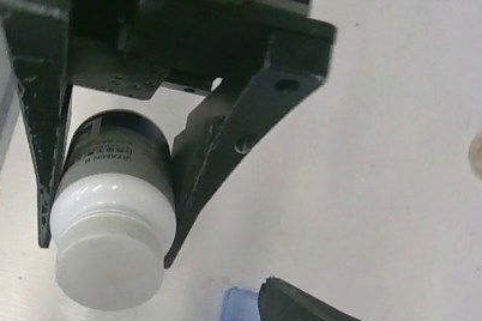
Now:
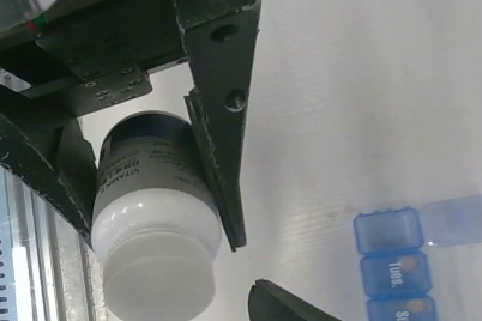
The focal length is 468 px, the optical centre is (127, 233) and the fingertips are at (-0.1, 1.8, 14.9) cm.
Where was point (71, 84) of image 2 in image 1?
[97, 51]
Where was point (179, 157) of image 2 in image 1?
[162, 166]
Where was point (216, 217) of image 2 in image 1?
[175, 231]
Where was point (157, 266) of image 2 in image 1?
[127, 251]
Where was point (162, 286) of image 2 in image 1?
[119, 272]
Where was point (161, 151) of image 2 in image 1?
[151, 153]
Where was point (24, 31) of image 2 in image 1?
out of view
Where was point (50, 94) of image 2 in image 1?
[74, 48]
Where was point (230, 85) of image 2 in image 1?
[251, 129]
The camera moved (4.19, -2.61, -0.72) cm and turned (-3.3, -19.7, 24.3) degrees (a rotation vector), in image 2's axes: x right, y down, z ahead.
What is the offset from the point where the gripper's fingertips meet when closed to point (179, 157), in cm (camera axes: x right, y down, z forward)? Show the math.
In image 1: (162, 166)
Lens distortion: small
With the camera's turn undone = (162, 166) rotated by (3.3, 19.7, -24.3) degrees = (290, 87)
Shift in x = 290 - 179 = 111 px
Pixels from centre = 290 - 127 = 163 px
Depth = (focal length * move right - pixels from centre * move ahead) / shift = (468 * 4.19 - 163 * (-0.72)) / 111 = (1960.92 - (-117.36)) / 111 = 2078.28 / 111 = 18.7 cm
Right of the camera = (x - centre x) * depth / focal length = (179 - 127) * 18.7 / 468 = 2.1 cm
Down from the camera = (y - centre y) * depth / focal length = (157 - 233) * 18.7 / 468 = -3.0 cm
From the fingertips = (right, down, depth) - fingertips = (2.1, -3.0, 18.7) - (-0.1, 1.8, 14.9) = (2.2, -4.8, 3.8) cm
Between the fingers? no
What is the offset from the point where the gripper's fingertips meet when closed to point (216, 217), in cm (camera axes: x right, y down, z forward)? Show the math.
In image 1: (175, 231)
Lens distortion: small
With the camera's turn undone = (175, 231) rotated by (3.3, 19.7, -24.3) degrees = (334, 145)
Shift in x = 334 - 216 = 118 px
Pixels from centre = 334 - 127 = 207 px
Depth = (focal length * move right - pixels from centre * move ahead) / shift = (468 * 4.19 - 207 * (-0.72)) / 118 = (1960.92 - (-149.04)) / 118 = 2109.96 / 118 = 17.9 cm
Right of the camera = (x - centre x) * depth / focal length = (216 - 127) * 17.9 / 468 = 3.4 cm
Down from the camera = (y - centre y) * depth / focal length = (217 - 233) * 17.9 / 468 = -0.6 cm
From the fingertips = (right, down, depth) - fingertips = (3.4, -0.6, 17.9) - (-0.1, 1.8, 14.9) = (3.5, -2.4, 3.0) cm
Between the fingers? no
